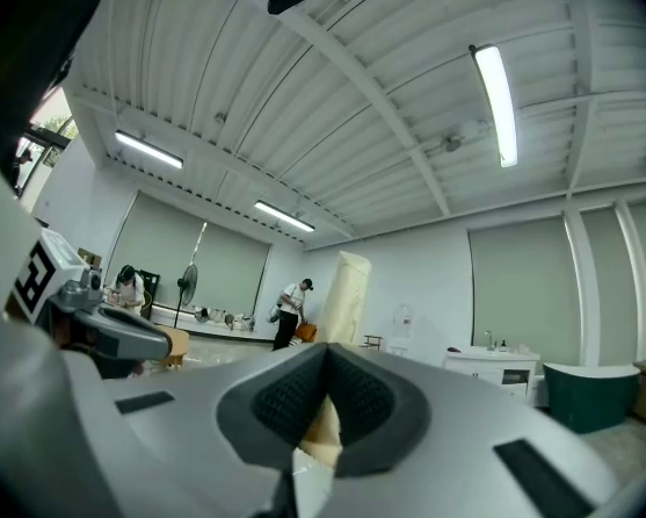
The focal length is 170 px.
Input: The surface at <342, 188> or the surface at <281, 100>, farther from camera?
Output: The surface at <342, 188>.
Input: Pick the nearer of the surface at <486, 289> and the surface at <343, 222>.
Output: The surface at <486, 289>.
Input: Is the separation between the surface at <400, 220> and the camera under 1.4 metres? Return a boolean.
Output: False
